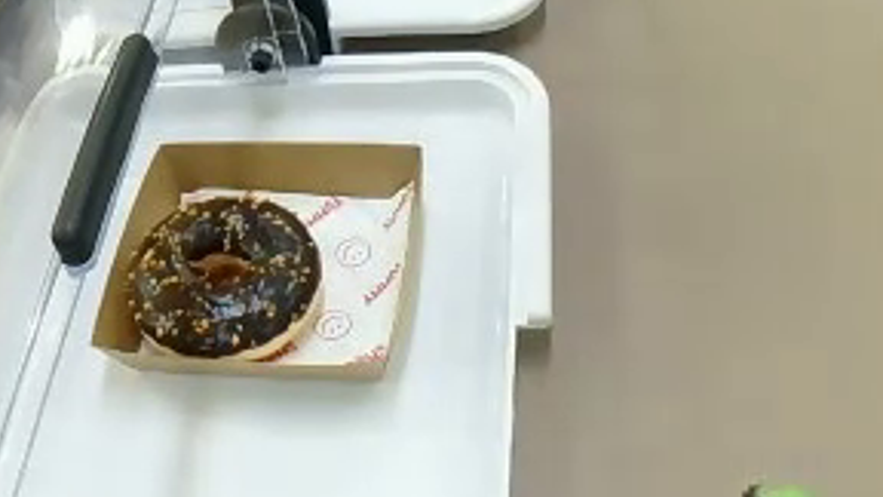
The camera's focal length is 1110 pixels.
How wide is the chocolate donut at column 225, row 271 where the fingers would close on it?
Options: 0.091 m | 0.049 m | 0.172 m
0.091 m
Judging from the image, how far is the chocolate donut at column 225, row 271 from the box at column 341, row 170?
Options: 0.134 m | 0.210 m | 0.085 m
0.085 m
